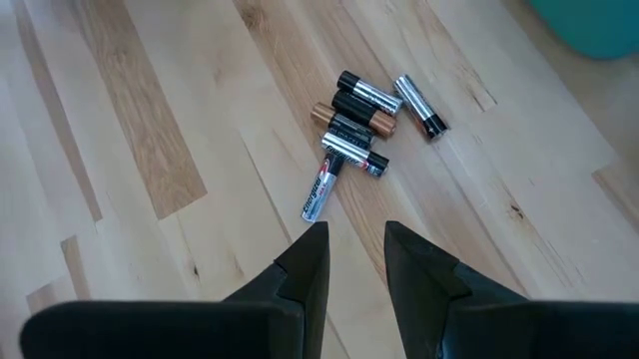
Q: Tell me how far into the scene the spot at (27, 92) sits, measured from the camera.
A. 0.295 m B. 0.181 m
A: A.
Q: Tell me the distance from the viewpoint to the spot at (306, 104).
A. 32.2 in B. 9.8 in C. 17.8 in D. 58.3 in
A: B.
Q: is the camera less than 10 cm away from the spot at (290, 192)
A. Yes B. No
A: B.
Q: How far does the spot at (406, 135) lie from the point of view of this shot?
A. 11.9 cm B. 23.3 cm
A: B.
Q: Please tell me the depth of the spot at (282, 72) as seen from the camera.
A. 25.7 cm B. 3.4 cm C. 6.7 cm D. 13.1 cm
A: A.
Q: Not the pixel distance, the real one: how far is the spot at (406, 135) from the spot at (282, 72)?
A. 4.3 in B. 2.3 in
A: A.
